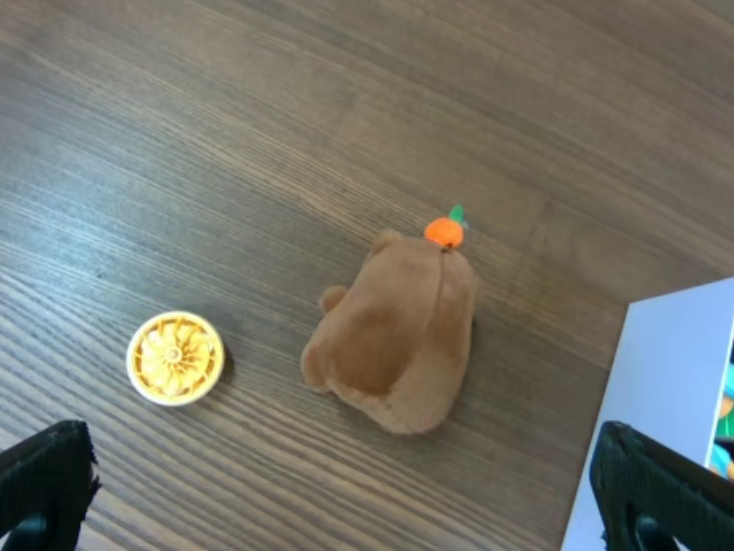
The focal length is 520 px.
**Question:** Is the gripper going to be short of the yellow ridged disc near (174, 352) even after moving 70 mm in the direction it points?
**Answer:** Yes.

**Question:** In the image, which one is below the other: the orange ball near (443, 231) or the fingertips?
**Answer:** The fingertips.

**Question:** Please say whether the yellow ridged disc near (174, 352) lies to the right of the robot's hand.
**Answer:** No.

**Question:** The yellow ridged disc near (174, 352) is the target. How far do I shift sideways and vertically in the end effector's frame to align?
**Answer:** Left by 92 mm; down by 96 mm.

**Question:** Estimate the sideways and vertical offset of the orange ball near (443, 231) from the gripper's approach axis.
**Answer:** Right by 59 mm; down by 50 mm.

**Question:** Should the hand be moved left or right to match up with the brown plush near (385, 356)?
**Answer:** Right.

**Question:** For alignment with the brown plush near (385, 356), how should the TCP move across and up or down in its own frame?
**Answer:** Right by 20 mm; down by 80 mm.

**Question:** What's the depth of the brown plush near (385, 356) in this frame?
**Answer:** 252 mm.

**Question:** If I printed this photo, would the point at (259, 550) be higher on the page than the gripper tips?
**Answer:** No.

